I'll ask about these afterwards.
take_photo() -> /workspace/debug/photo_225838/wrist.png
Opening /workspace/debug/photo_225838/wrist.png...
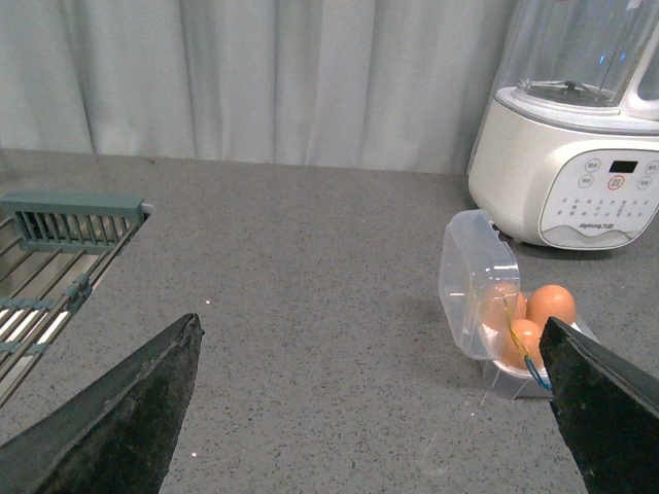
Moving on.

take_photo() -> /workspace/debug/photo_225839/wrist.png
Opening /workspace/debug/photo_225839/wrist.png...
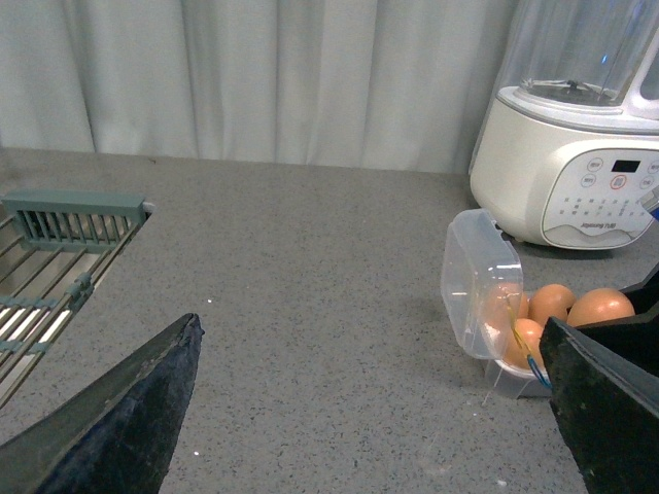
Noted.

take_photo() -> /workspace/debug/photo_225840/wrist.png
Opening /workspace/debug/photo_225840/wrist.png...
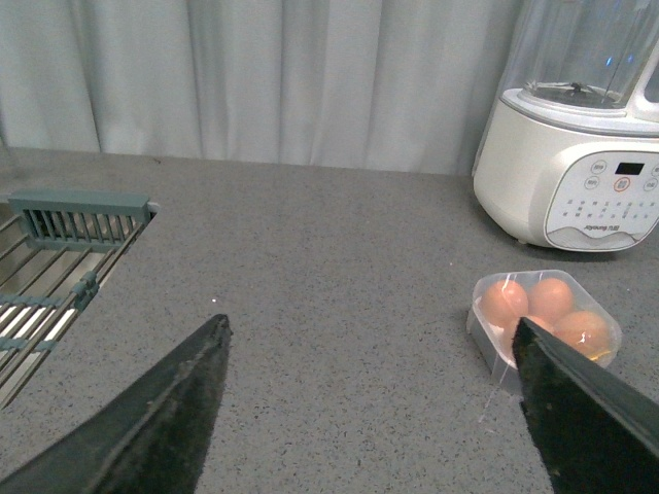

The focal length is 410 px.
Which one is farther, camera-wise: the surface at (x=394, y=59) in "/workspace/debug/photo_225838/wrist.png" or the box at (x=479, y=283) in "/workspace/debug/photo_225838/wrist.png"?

surface at (x=394, y=59) in "/workspace/debug/photo_225838/wrist.png"

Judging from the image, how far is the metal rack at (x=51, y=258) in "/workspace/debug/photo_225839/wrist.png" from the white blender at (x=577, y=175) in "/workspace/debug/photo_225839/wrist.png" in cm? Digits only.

69.2

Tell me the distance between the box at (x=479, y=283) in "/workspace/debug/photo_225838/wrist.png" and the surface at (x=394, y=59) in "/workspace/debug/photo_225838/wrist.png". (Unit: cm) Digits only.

48.1

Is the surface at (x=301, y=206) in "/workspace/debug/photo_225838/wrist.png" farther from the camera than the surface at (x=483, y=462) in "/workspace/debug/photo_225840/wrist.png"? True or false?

true

